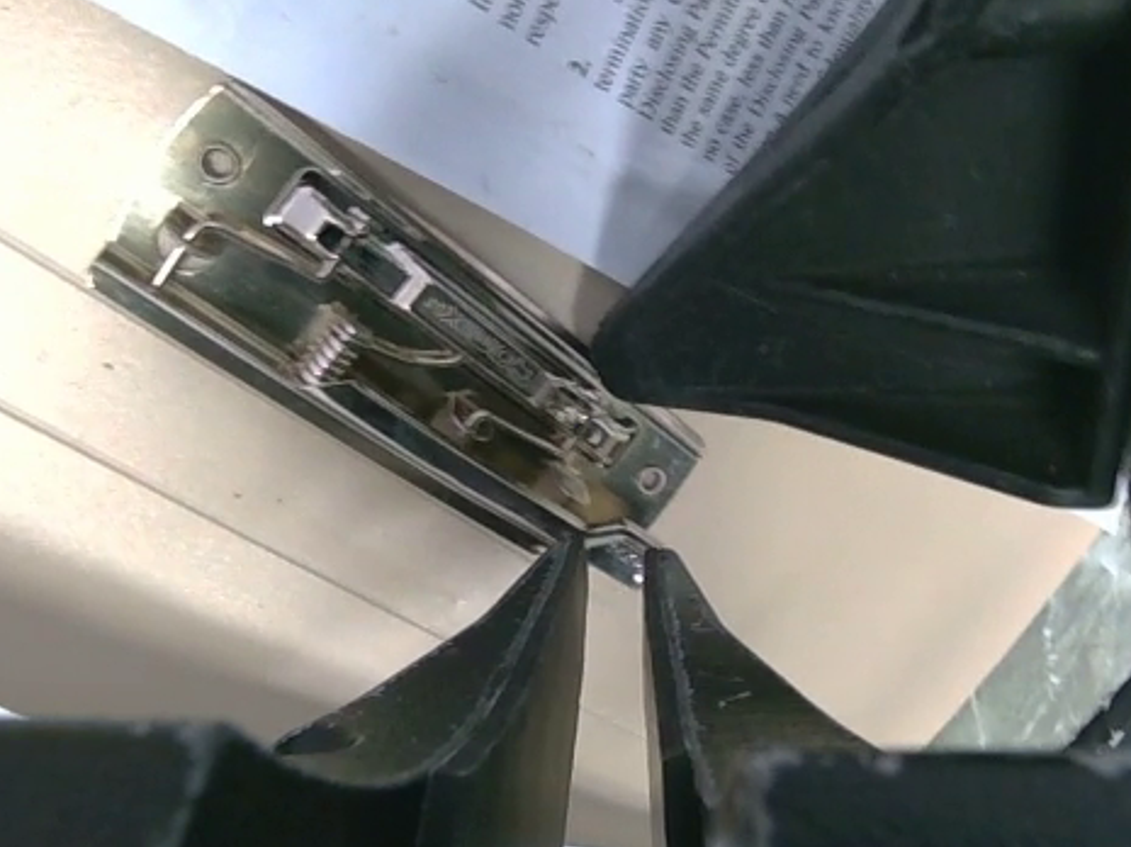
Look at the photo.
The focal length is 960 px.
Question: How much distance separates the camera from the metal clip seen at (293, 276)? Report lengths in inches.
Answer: 5.5 inches, roughly.

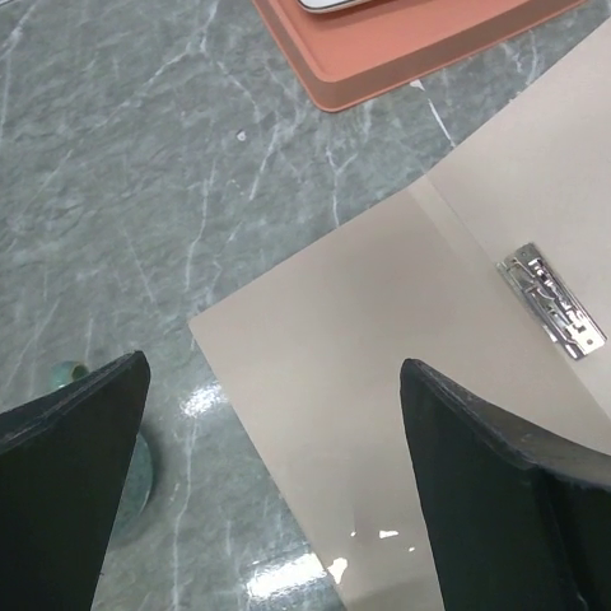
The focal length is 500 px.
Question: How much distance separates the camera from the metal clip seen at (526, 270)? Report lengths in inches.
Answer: 16.8 inches, roughly.

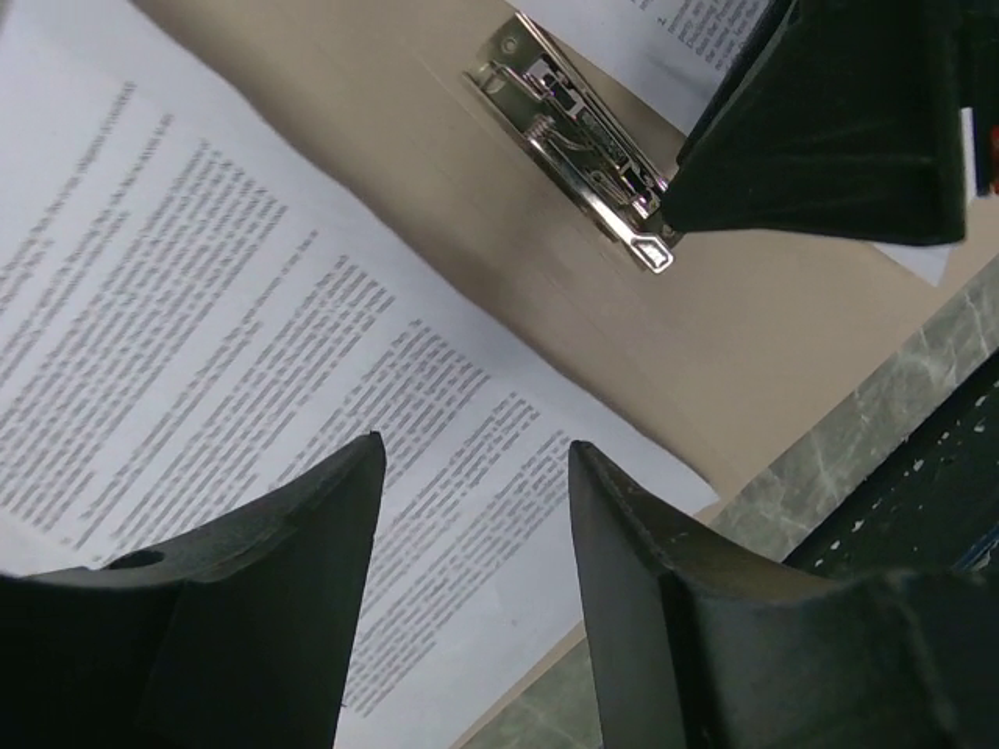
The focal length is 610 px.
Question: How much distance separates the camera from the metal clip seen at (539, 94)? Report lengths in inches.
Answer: 8.4 inches, roughly.

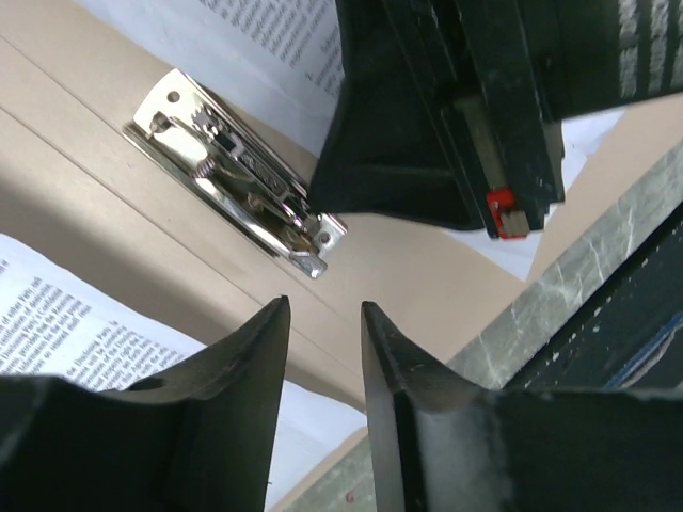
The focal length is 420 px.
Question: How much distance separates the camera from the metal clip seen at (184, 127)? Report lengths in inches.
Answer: 6.5 inches, roughly.

